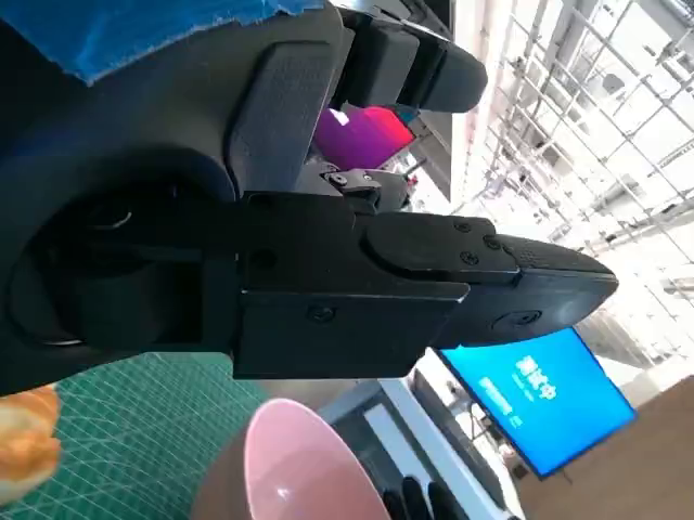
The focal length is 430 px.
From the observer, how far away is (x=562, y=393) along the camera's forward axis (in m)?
1.146

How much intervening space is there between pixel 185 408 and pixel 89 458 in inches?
4.56

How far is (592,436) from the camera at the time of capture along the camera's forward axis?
1.138 meters

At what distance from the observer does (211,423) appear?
1.323 feet

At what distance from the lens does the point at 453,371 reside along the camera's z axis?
116.9 centimetres

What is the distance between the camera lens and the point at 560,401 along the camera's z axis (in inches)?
45.10

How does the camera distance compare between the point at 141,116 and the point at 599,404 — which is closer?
the point at 141,116

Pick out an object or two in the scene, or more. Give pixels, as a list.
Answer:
- bowl [298,471]

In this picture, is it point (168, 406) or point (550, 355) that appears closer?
point (168, 406)

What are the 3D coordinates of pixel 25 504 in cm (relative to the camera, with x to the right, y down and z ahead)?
(-16.8, 12.7, 22.2)

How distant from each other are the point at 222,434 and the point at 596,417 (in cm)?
111.3

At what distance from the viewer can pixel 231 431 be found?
42.0 cm

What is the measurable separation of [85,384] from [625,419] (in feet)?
4.267

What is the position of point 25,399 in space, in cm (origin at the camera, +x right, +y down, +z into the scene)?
(-15.8, 6.7, 20.7)

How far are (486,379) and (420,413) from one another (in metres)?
0.274

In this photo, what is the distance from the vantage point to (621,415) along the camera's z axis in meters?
1.135

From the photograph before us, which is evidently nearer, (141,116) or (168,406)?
(141,116)

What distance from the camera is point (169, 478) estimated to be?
31.6 cm
